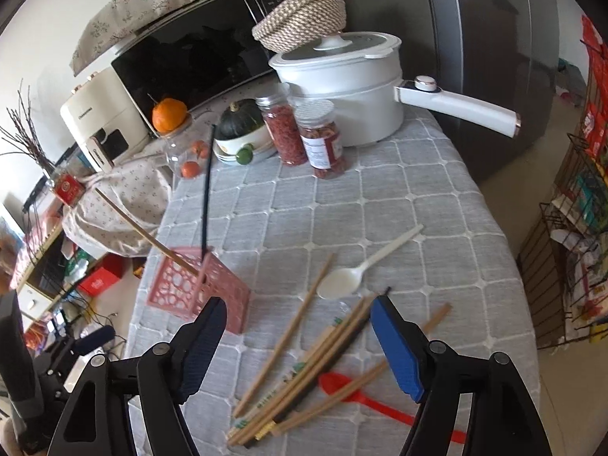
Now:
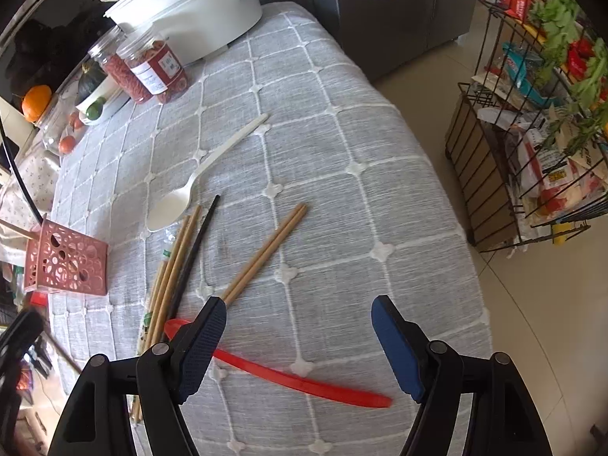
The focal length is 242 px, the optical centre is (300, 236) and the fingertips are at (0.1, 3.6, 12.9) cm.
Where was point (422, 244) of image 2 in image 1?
[512, 339]
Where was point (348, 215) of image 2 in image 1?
[474, 316]
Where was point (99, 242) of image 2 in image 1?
[245, 286]
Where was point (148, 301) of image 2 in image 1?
[302, 353]
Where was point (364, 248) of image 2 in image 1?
[480, 339]
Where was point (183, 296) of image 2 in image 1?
[342, 355]
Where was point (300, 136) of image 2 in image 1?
[447, 251]
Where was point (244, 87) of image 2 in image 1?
[400, 192]
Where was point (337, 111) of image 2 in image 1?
[471, 235]
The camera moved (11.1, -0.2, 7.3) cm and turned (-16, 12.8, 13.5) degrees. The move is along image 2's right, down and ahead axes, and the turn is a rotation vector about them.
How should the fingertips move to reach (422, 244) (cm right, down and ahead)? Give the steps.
Match in image 1: (512, 339)
Lens distortion: too large to triangulate
Depth by eye ≈ 15.9 cm
Right of the camera ≈ 8.8 cm
Down from the camera ≈ 0.6 cm
Offset = (right, down, depth) − fingertips = (8.8, 0.6, 15.9) − (0.1, 3.6, 12.9) = (8.7, -3.0, 3.0) cm
Between the fingers? no
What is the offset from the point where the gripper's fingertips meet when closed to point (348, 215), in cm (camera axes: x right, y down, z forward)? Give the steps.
Match in image 1: (474, 316)
Lens distortion: too large to triangulate
Depth by eye ≈ 17.7 cm
Right of the camera = (x − centre x) × depth / focal length = (348 − 300) × 17.7 / 242 = 3.5 cm
Down from the camera = (y − centre y) × depth / focal length = (215 − 236) × 17.7 / 242 = -1.5 cm
Offset = (right, down, depth) − fingertips = (3.5, -1.5, 17.7) − (0.1, 3.6, 12.9) = (3.4, -5.1, 4.8) cm
Between the fingers? no
